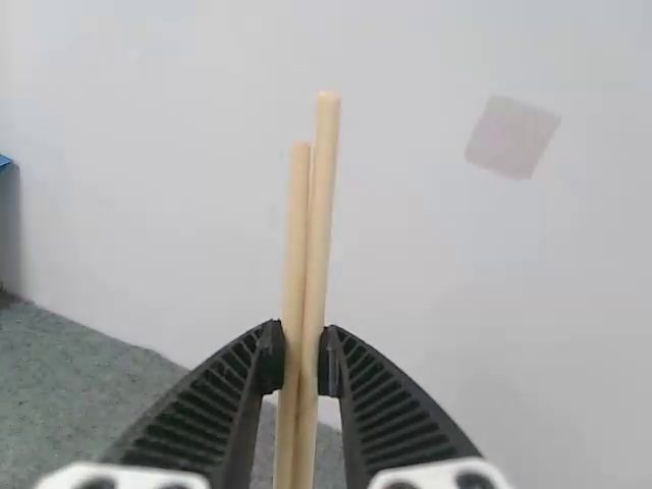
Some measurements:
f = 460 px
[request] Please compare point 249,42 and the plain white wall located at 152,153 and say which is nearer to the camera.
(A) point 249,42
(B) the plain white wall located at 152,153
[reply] (A) point 249,42
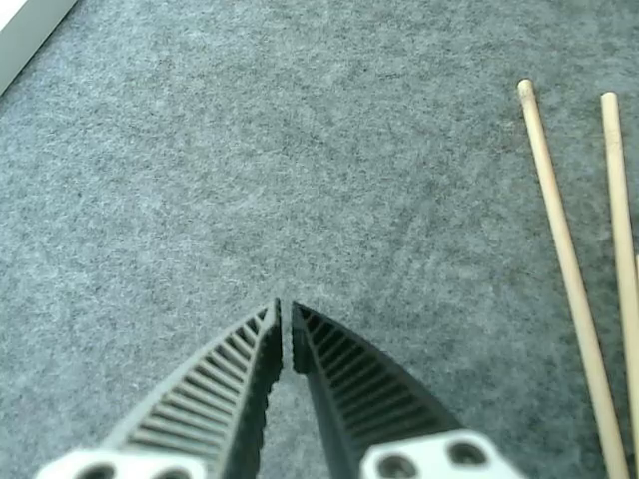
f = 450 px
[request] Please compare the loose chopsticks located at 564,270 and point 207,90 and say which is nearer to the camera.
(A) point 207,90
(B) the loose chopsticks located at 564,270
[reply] (B) the loose chopsticks located at 564,270
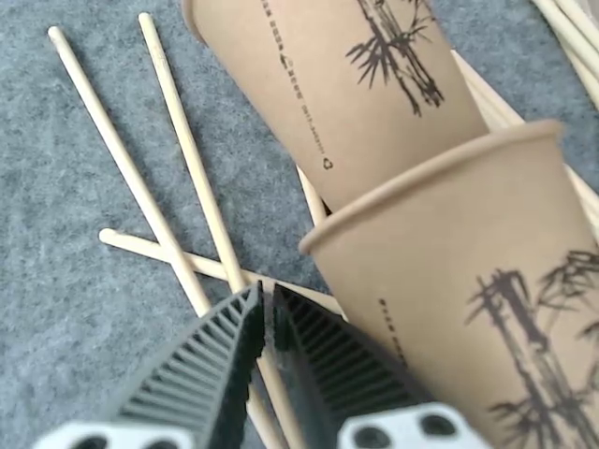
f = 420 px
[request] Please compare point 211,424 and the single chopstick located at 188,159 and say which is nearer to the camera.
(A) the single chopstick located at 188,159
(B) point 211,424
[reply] (B) point 211,424
